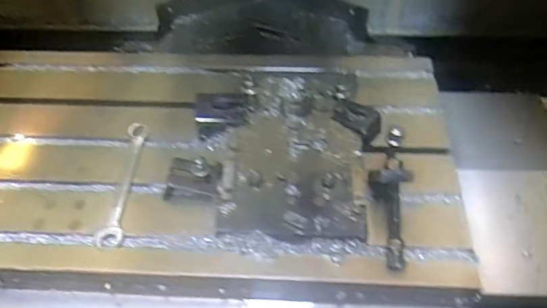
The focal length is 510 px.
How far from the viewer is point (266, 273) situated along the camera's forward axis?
820mm

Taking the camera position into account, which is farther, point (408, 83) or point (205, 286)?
point (408, 83)

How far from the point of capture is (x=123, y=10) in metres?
1.82

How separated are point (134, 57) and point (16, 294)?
73.6cm

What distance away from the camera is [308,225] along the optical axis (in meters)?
0.82

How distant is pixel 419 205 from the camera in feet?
2.76

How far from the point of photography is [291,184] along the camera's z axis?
0.87 meters

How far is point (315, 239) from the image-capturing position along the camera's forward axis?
815 mm

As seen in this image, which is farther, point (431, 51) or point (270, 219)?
point (431, 51)

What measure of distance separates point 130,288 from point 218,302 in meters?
0.15

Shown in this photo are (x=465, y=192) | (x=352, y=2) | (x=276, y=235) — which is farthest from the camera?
(x=352, y=2)

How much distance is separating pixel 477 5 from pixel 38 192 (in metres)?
1.39

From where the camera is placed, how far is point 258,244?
2.692ft

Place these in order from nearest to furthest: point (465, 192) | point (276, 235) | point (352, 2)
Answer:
point (276, 235), point (465, 192), point (352, 2)

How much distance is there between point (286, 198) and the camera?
84.6cm

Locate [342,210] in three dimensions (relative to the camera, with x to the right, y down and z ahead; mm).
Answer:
(114, 94, 849)

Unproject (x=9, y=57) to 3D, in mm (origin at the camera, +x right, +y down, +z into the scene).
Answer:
(-606, -222, 1169)

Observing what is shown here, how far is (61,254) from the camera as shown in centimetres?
85.4

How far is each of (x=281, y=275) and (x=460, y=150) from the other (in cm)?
48.6

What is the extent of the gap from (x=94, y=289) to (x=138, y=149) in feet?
0.88

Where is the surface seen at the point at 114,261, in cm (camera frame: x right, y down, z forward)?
(-26.5, 17.8, 84.8)

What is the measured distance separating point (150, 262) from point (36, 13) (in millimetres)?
1432

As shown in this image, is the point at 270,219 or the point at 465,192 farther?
the point at 465,192
